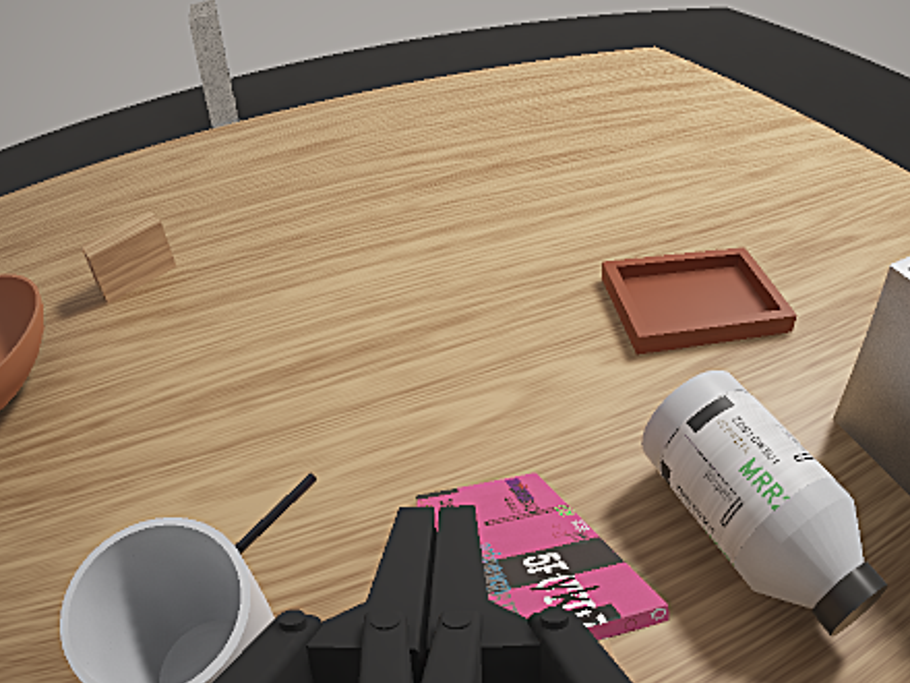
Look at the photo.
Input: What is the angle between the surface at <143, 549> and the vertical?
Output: 1°
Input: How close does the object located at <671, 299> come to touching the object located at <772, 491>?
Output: 7.1 cm
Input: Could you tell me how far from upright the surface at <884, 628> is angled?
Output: 90°
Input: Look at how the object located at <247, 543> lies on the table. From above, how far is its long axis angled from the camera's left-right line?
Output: 54°
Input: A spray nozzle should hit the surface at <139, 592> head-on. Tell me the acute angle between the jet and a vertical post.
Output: 86°
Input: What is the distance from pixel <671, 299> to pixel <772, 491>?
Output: 19.7 cm
